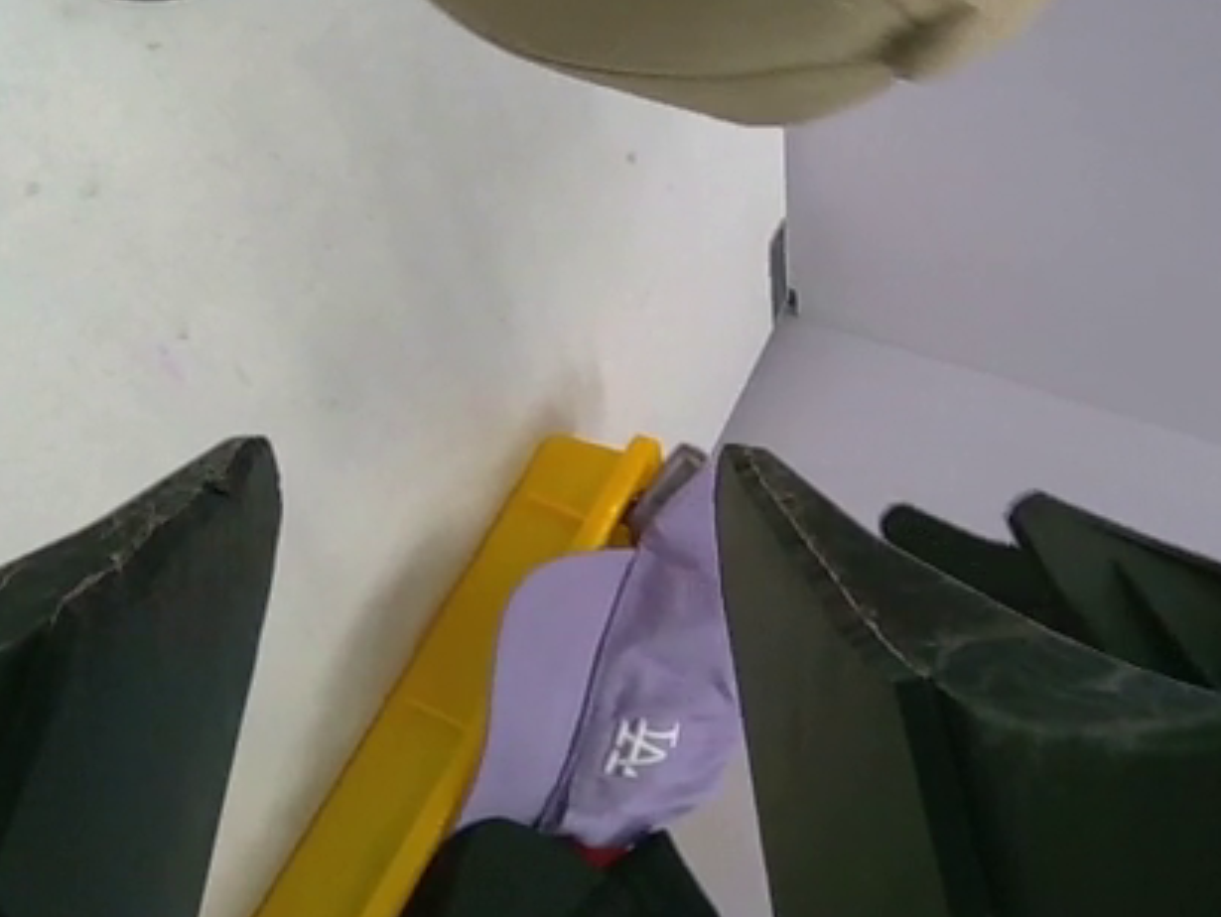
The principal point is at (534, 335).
Question: Estimate the offset from the camera to the lavender hat in mm, expressed along x forward, y right, z up.
Answer: (569, 38, -197)

Question: Using the camera axes x forward, y right, z up, what are the x, y, z coordinates of the brim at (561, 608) in mm?
Answer: (562, 13, -131)

